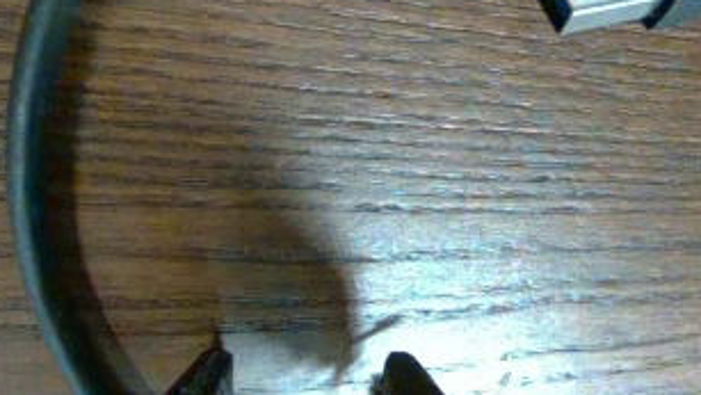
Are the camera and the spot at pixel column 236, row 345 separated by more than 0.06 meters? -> yes
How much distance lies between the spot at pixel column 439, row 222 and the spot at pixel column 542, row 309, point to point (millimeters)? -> 24 millimeters or so.
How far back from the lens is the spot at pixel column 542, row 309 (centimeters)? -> About 11.3 centimeters.
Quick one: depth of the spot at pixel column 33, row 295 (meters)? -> Its depth is about 0.085 meters.
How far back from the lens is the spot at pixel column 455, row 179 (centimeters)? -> About 9.9 centimeters.
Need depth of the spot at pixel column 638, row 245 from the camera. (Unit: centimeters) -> It's 11.4 centimeters away.
